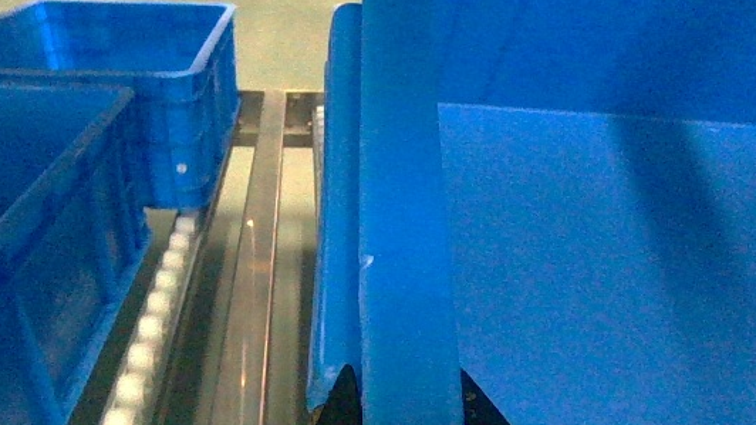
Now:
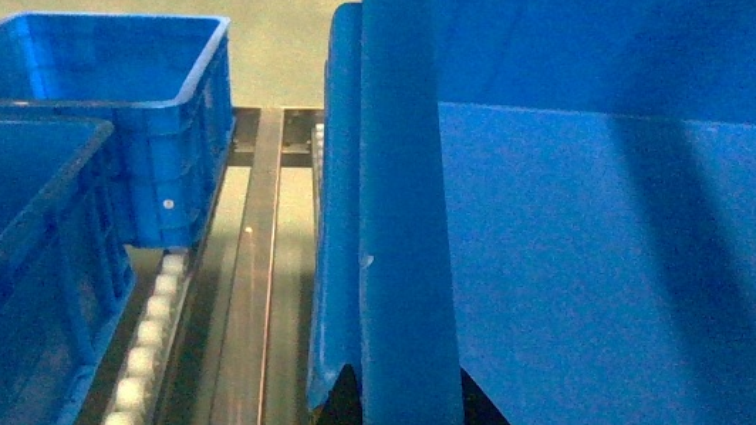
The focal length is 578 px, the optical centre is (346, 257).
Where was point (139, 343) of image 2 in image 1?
[157, 288]
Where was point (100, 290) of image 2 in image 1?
[122, 240]
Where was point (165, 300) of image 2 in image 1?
[179, 255]
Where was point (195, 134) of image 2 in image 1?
[205, 107]
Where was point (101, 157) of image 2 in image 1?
[124, 117]
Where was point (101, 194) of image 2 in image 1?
[124, 152]
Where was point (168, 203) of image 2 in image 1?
[181, 168]
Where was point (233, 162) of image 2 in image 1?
[238, 142]
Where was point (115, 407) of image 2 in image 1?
[137, 339]
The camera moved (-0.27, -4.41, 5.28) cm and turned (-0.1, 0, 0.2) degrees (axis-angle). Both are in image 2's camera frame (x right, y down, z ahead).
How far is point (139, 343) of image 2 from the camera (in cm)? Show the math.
Same point in image 1: (157, 288)
Lens distortion: small
With the camera's turn undone = (157, 288) rotated by (0.1, 0, -0.2) degrees = (157, 288)
Shift in y = 288 - 343 = -55 px
Pixels from centre = 288 - 257 = 31 px
Depth = (focal length * move down - pixels from centre * move ahead) / shift = (578 * (-4.41) - 31 * 5.28) / (-55) = (-2548.98 - 163.68) / (-55) = -2712.66 / (-55) = 49.3 cm
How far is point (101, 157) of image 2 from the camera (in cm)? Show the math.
Same point in image 1: (124, 117)
Lens distortion: small
With the camera's turn undone = (124, 117) rotated by (0.1, 0, -0.2) degrees = (123, 117)
Shift in y = 117 - 157 = -40 px
Pixels from centre = 117 - 257 = -140 px
Depth = (focal length * move down - pixels from centre * move ahead) / shift = (578 * (-4.41) - (-140) * 5.28) / (-40) = (-2548.98 - (-739.2)) / (-40) = -1809.78 / (-40) = 45.2 cm
